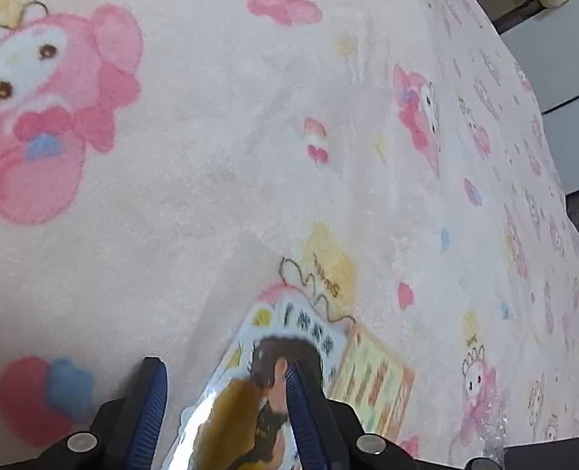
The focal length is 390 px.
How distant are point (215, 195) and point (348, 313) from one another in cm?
8.6

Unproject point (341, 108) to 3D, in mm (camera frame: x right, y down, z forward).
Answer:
(32, -75, 224)

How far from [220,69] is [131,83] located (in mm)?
47

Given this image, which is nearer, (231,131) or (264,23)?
(231,131)

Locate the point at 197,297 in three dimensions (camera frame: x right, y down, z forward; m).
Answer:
(-0.032, 0.022, 0.133)

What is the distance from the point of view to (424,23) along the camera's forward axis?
0.33 m

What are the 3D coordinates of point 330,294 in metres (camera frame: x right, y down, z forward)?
(0.019, 0.027, 0.181)

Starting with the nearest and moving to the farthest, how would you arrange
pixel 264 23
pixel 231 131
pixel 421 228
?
1. pixel 231 131
2. pixel 264 23
3. pixel 421 228

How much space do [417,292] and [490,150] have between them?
1.100ft

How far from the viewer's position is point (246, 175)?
0.16m

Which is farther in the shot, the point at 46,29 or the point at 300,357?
the point at 300,357

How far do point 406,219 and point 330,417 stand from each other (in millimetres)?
178

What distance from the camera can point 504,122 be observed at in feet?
1.98

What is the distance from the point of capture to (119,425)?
0.08 metres

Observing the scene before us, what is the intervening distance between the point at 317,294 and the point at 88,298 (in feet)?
0.33

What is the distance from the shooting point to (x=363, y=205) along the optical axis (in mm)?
219

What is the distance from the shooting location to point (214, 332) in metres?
0.13

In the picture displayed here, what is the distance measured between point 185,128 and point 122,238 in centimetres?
5.2

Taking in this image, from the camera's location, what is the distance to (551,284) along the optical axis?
1.791ft

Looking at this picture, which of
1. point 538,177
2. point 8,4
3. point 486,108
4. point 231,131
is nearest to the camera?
point 8,4

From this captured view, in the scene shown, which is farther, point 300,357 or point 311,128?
point 311,128

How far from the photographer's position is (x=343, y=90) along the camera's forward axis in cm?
22.9

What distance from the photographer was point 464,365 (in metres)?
0.27
